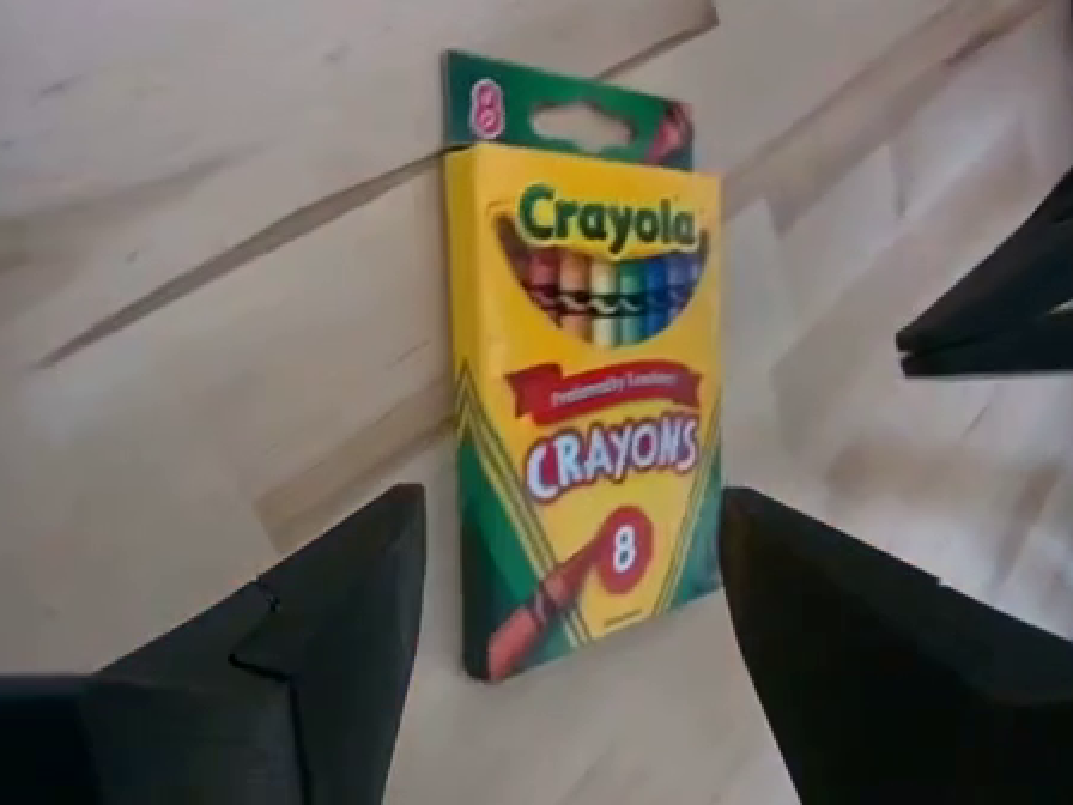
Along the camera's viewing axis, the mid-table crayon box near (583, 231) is 14.8 centimetres out.
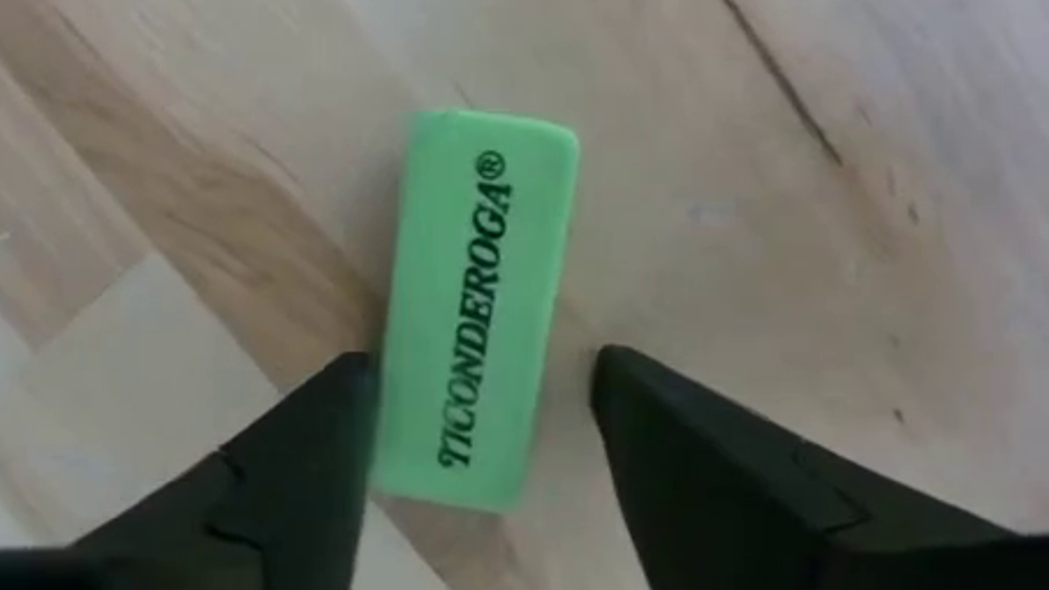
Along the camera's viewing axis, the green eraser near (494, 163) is 9.4 centimetres out.
